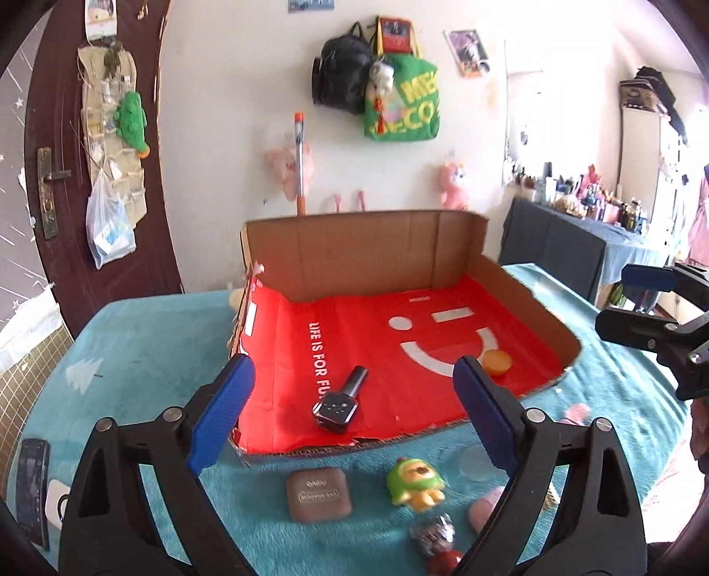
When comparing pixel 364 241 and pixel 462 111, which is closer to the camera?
pixel 364 241

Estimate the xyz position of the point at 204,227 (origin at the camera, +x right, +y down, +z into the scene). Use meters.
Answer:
(-0.724, -0.274, 1.187)

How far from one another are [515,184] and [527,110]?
17.94 inches

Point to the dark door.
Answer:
(44, 132)

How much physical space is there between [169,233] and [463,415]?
1447 millimetres

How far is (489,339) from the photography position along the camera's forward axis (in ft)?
1.111

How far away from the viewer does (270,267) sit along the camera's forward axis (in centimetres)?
37.9

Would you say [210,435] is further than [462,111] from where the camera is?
No

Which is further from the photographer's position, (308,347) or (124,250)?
(124,250)

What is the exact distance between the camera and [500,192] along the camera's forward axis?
4.210 feet

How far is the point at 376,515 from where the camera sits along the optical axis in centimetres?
15.5

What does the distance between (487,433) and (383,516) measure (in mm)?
155

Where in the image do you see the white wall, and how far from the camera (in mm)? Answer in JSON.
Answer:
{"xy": [231, 132], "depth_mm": 995}

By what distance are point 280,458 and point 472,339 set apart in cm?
27.9

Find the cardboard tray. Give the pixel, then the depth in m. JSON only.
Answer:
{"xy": [354, 247], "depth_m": 0.393}

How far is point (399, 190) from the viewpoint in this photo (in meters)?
1.226

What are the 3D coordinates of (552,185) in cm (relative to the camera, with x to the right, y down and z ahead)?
(111.4, -53.8, 114.8)

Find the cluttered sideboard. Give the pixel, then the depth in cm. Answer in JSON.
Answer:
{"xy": [576, 208], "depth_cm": 104.1}

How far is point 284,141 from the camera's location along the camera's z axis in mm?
1055

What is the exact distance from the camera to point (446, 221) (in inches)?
15.67

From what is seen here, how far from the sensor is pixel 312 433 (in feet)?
0.728
